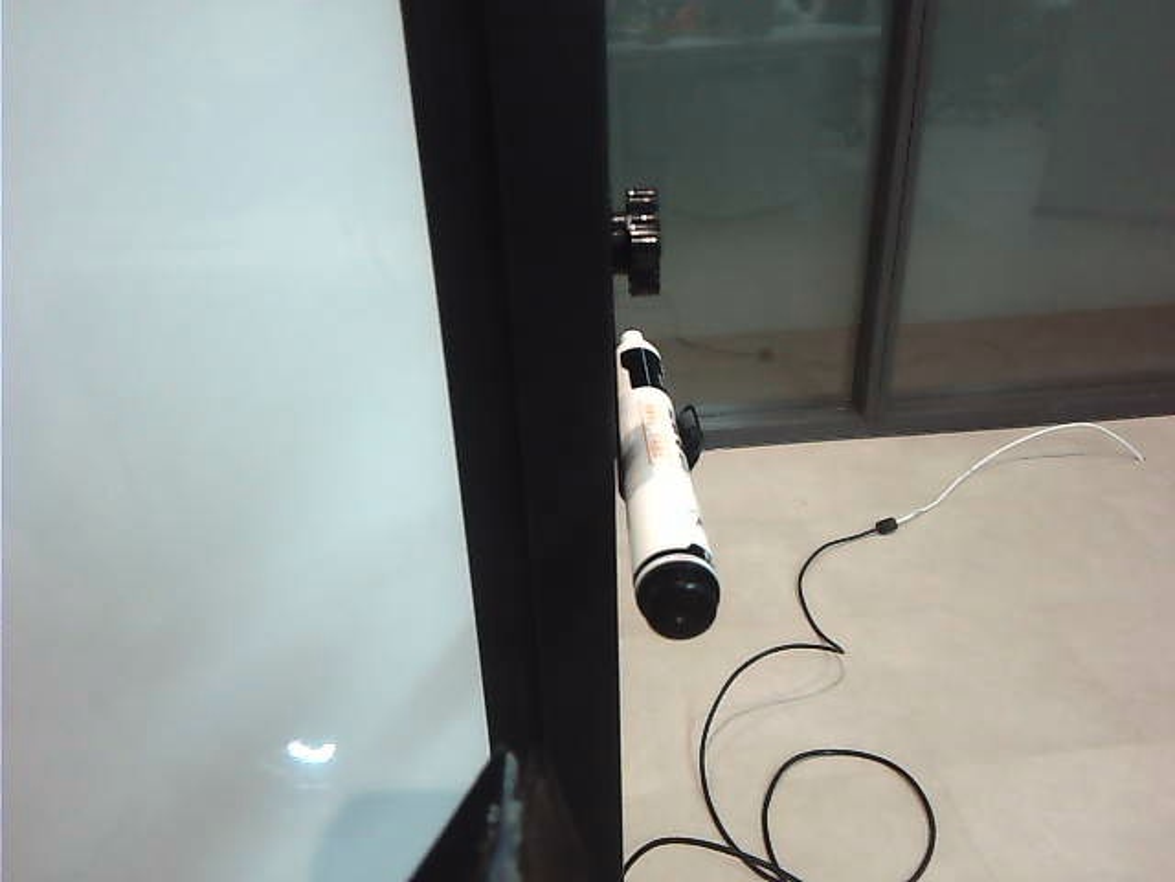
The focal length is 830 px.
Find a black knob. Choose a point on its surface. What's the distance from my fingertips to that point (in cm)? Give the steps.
Where the fingertips would meet: at (520, 763), depth ≈ 9.6 cm
Black knob: at (637, 225), depth ≈ 16.8 cm
Ahead = object depth - fingertip depth = 16.8 - 9.6 = 7.2 cm
Right of the fingertips ≈ 1.7 cm
Down from the fingertips ≈ -8.0 cm
Total distance = √(ahead² + right² + down²) = √(7.2² + 1.7² + (-8.0)²) = 10.9 cm
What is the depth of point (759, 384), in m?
1.986
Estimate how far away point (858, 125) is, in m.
1.721
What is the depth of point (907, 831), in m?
1.053
